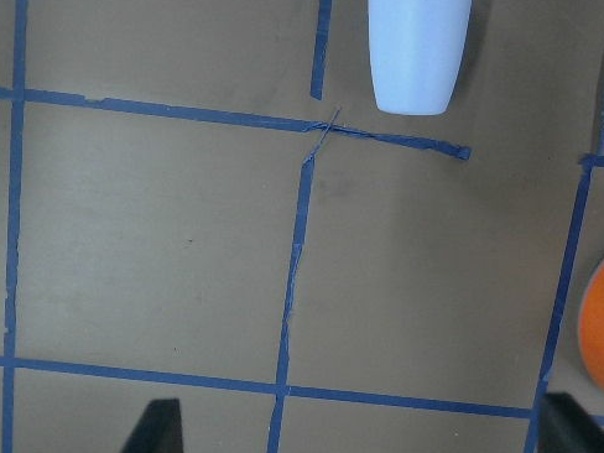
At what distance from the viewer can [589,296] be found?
19.24 inches

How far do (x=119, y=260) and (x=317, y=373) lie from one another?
0.201 meters

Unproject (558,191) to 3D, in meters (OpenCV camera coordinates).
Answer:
(0.219, -0.030, 0.486)

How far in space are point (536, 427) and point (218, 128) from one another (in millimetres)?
394

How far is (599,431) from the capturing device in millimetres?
124

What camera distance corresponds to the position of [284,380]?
52.4 centimetres

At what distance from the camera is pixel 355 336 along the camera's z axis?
514 millimetres

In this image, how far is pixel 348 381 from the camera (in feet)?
1.717

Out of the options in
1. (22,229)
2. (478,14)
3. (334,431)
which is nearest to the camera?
(478,14)

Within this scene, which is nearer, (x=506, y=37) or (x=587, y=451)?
(x=587, y=451)

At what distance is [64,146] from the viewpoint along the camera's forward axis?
48.2 centimetres

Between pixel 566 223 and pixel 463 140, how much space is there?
0.381 ft

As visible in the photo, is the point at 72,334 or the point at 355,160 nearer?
the point at 355,160

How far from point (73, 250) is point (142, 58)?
175 mm

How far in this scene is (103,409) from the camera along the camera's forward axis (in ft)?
1.741

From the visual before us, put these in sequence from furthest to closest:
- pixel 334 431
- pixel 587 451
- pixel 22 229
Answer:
pixel 334 431, pixel 22 229, pixel 587 451

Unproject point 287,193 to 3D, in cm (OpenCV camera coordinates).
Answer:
(-1.2, -2.8, 48.8)

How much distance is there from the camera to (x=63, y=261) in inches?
19.78

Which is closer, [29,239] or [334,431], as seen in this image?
[29,239]

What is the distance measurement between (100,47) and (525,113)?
354 mm

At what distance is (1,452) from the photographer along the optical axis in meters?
0.541

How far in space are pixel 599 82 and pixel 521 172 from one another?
0.097m

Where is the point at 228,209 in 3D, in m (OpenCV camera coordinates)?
(-0.063, -0.014, 0.492)
